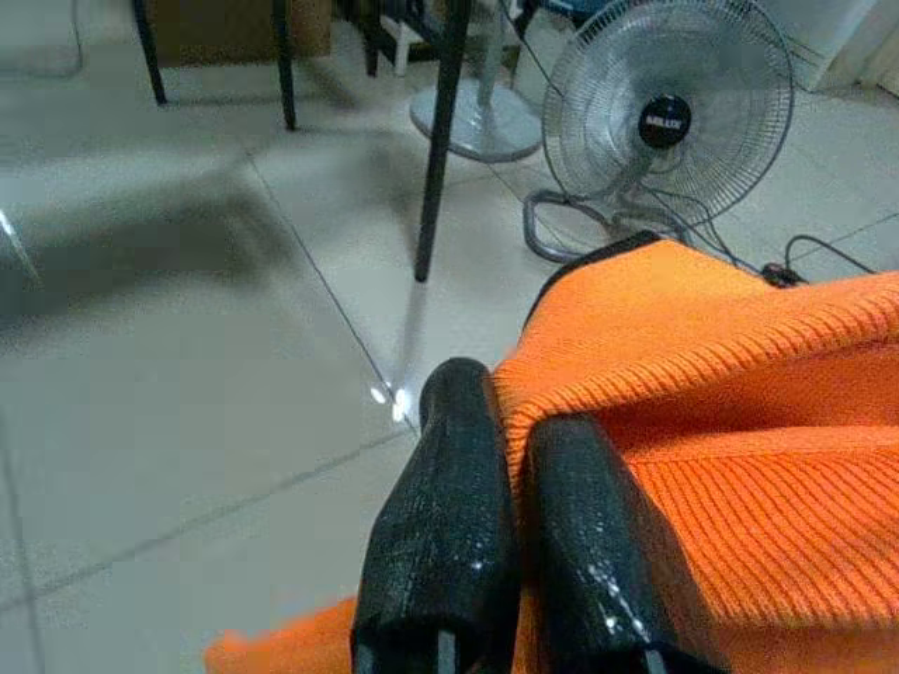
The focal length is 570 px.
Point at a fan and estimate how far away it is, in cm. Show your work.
Location: (666, 121)
Opposite edges: (544, 130), (787, 130)
Size in the image = 787 - 544 = 243 px
Actual size ≈ 45.2 cm
Depth = focal length · actual size / size in the image = 570 · 45.2 / 243 = 106.0 cm
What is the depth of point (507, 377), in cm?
9.6
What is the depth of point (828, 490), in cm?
7.7
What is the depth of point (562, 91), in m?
1.066
